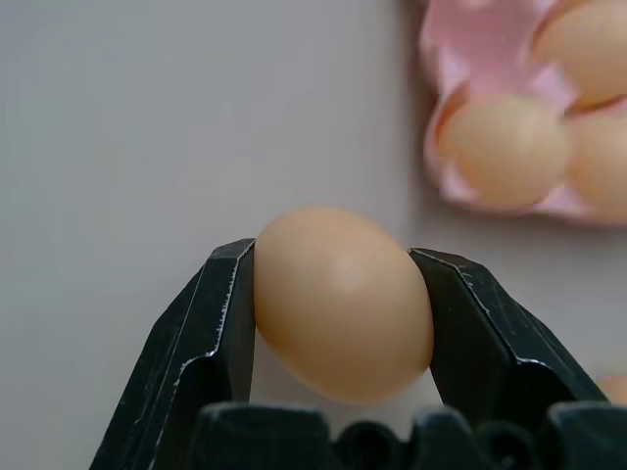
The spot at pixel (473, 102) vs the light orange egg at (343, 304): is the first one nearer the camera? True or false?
false
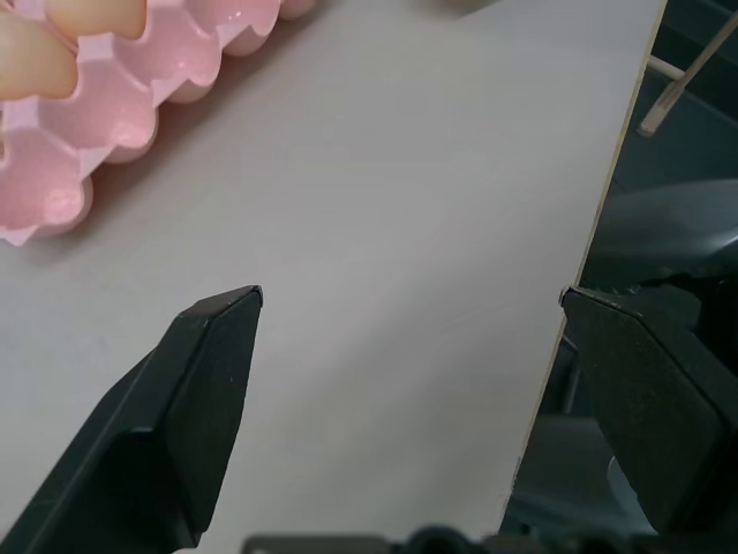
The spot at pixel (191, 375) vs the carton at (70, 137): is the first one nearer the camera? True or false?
true
